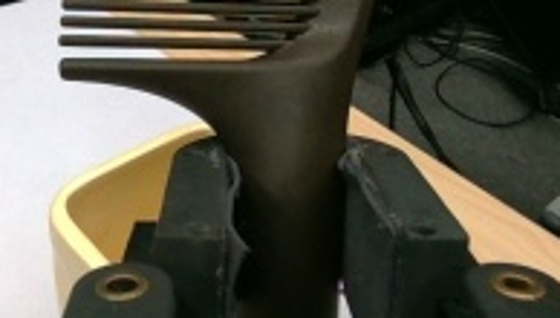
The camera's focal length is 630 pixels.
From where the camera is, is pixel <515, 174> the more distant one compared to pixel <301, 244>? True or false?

true

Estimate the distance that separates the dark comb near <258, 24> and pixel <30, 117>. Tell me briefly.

The distance is about 35.0 cm.

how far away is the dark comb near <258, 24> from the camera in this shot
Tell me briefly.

It's about 9.8 cm away.

